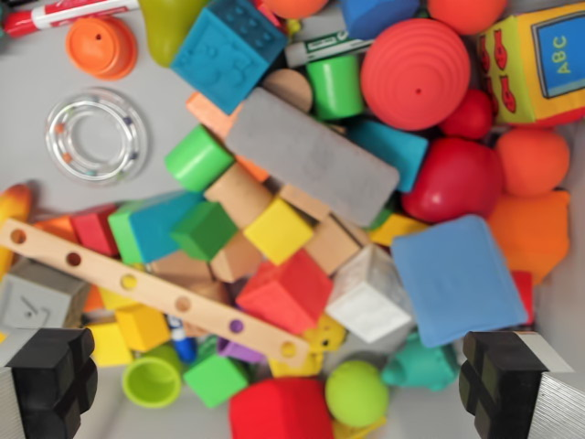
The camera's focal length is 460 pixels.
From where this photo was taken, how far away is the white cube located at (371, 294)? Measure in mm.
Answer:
395 mm
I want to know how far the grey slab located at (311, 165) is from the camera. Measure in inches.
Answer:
13.8 in
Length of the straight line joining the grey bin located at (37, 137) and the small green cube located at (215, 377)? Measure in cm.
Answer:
27.8 cm
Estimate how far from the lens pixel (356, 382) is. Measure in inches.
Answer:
17.6 in
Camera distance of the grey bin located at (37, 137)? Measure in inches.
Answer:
16.7 in
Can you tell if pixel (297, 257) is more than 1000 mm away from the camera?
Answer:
No
